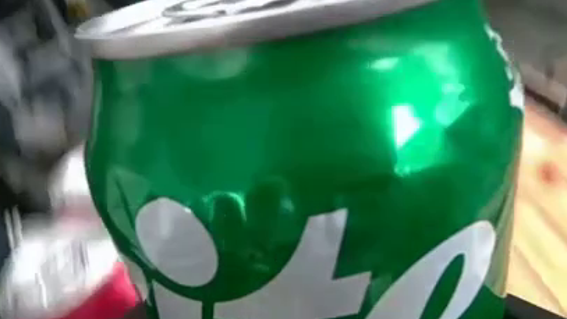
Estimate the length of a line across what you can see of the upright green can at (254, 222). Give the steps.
Actual span: about 6.1 cm
Opposite edges: (105, 222), (510, 222)
Span in the image = 510 - 105 = 405 px
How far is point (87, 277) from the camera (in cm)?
16.4
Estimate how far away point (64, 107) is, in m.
2.58
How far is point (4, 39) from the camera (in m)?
2.81
